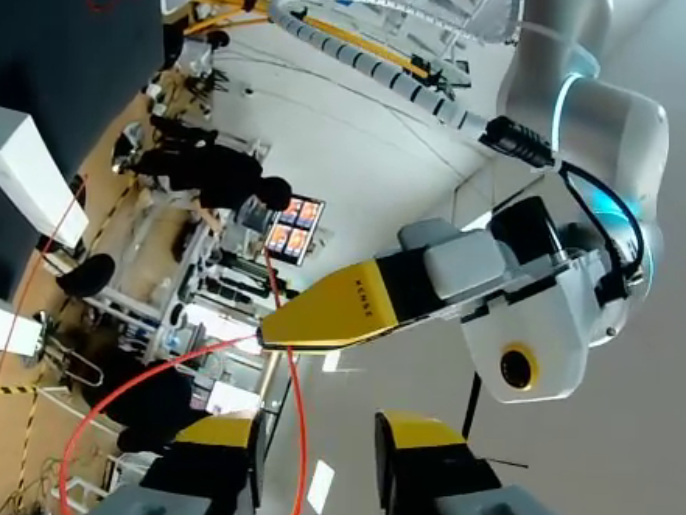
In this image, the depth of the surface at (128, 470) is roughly 297 cm.
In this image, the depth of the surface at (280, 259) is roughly 258 cm.
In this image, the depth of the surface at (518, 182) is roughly 219 cm.
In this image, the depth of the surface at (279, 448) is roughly 497 cm.
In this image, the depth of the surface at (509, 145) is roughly 11 cm.
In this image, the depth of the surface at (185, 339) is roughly 309 cm.
